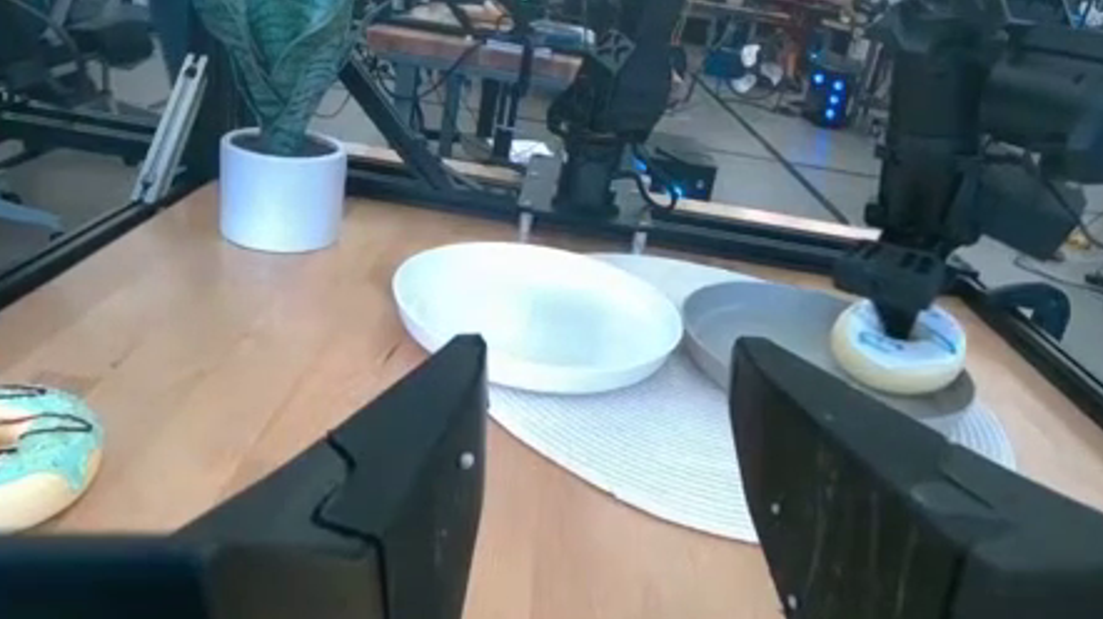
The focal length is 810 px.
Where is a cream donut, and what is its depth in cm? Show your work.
Pixel: (912, 368)
Edge pixels: (831, 342), (965, 356)
Apparent size = sqrt((965 - 831)^2 + (356 - 342)^2) = 135 px
Physical size ≈ 8.7 cm
Depth = focal length * physical size / apparent size = 810 * 8.7 / 135 = 52.2 cm
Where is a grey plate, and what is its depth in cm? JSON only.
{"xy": [734, 310], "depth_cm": 60.8}
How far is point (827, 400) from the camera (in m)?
0.09
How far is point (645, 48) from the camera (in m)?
0.69
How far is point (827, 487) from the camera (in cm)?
7.8
